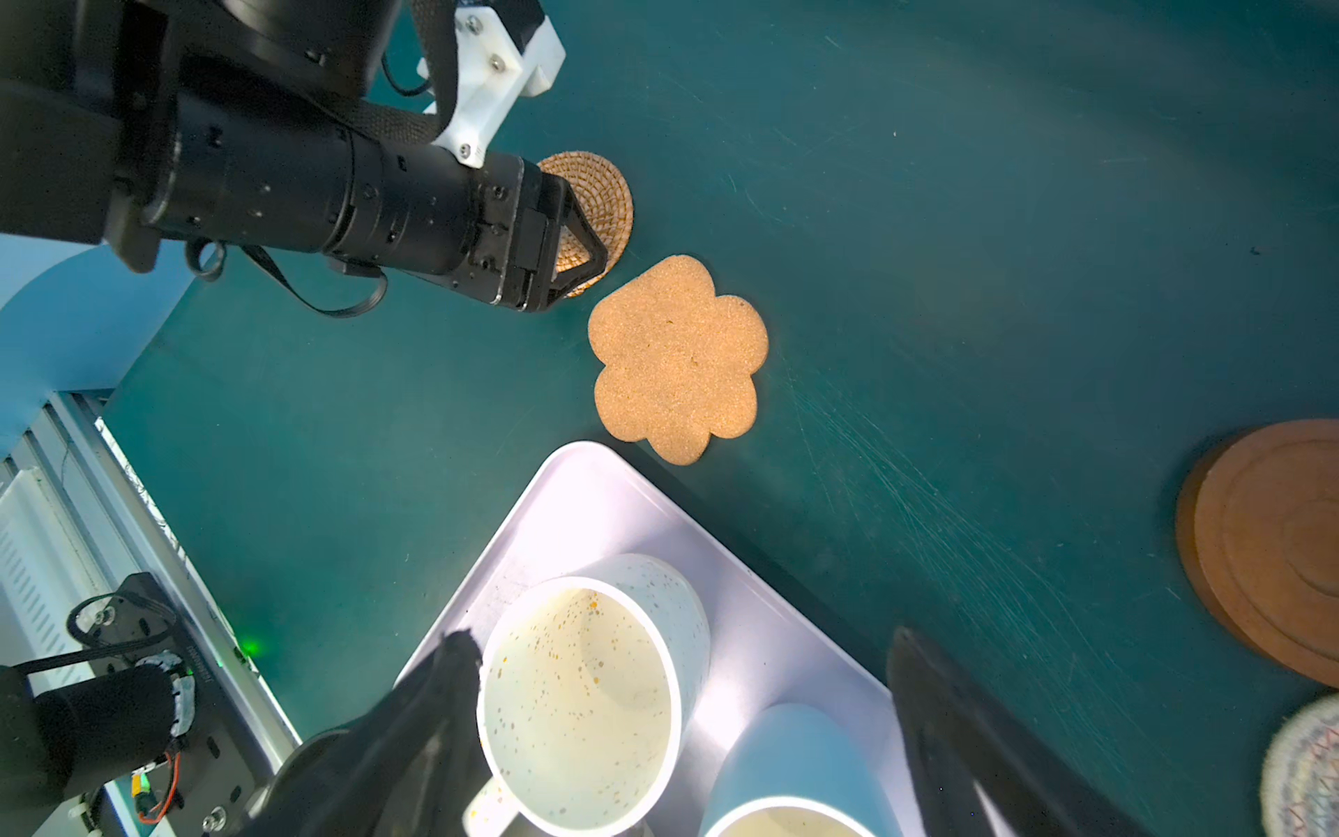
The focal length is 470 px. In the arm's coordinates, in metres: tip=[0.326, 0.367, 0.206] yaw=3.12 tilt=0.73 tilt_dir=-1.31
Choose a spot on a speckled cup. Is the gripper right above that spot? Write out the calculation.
Speckled cup: at (597, 652)
Spot straight below the gripper: (745, 553)
Offset right in the picture ≈ -0.089 m
Offset up in the picture ≈ -0.054 m
Picture right, in the arm's axes = (cos(yaw), sin(yaw)) = (cos(3.12), sin(3.12)) = (-1.000, 0.022)
Picture up, in the arm's axes = (-sin(yaw), cos(yaw)) = (-0.022, -1.000)
Move = offset right · picture right + offset up · picture up = -0.089 · (-1.000, 0.022) + (-0.054) · (-0.022, -1.000) = (0.090, 0.052) m
Goal = tip + move = (0.326, 0.367) + (0.090, 0.052) = (0.416, 0.419) m
Distance to move = √(0.090² + 0.052²) = 0.104 m
Lined up (within 0.02 m)? 0.104 ≥ 0.02, so no
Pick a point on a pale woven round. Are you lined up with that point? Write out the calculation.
Pale woven round: at (597, 181)
Spot straight below the gripper: (745, 553)
Offset right in the picture ≈ -0.096 m
Offset up in the picture ≈ 0.240 m
Picture right, in the arm's axes = (cos(yaw), sin(yaw)) = (cos(3.12), sin(3.12)) = (-1.000, 0.022)
Picture up, in the arm's axes = (-sin(yaw), cos(yaw)) = (-0.022, -1.000)
Move = offset right · picture right + offset up · picture up = -0.096 · (-1.000, 0.022) + 0.240 · (-0.022, -1.000) = (0.091, -0.242) m
Goal = tip + move = (0.326, 0.367) + (0.091, -0.242) = (0.417, 0.125) m
Distance to move = √(0.091² + (-0.242)²) = 0.259 m
Lined up (within 0.02 m)? 0.259 ≥ 0.02, so no
